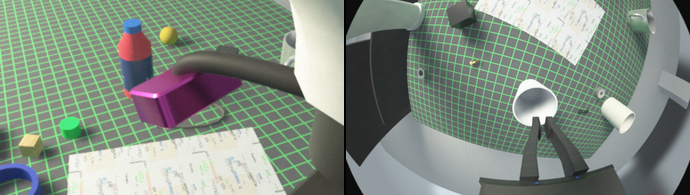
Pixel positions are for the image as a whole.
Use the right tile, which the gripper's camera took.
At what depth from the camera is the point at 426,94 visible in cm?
29.2

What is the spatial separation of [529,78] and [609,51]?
26.9cm

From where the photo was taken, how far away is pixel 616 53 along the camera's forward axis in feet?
0.806

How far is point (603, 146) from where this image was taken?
1463mm

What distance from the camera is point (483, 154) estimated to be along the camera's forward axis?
1394mm

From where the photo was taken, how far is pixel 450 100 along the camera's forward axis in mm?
302

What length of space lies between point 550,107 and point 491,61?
0.570 feet

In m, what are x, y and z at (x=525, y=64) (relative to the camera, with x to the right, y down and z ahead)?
(0.019, -0.079, 0.267)

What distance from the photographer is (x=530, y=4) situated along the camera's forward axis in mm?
204

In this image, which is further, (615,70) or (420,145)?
(420,145)

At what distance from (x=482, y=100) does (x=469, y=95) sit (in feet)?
0.133

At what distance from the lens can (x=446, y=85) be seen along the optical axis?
0.282 meters

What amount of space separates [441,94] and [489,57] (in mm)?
193

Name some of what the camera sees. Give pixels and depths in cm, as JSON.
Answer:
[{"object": "block", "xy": [461, 15], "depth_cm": 17.0}, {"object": "mug", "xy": [618, 114], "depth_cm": 24.5}, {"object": "battery", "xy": [582, 111], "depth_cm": 31.6}, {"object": "nut", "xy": [421, 73], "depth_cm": 25.6}, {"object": "cup", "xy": [534, 102], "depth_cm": 29.2}, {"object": "bolt", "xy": [473, 63], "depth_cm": 25.3}]

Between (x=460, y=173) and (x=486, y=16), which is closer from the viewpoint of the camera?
(x=486, y=16)

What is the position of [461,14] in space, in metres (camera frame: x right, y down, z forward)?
(-0.116, -0.171, 0.169)

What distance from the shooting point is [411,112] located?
1.113 metres
